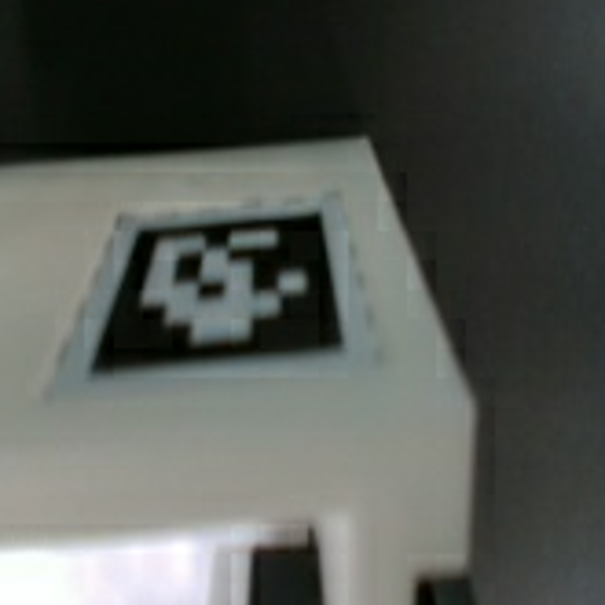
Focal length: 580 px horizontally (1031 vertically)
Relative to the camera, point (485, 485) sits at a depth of 0.094 m.
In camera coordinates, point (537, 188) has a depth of 0.084 m.
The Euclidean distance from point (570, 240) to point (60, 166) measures 0.073 m.
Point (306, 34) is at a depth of 0.077 m.
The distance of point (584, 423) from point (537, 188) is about 0.024 m.
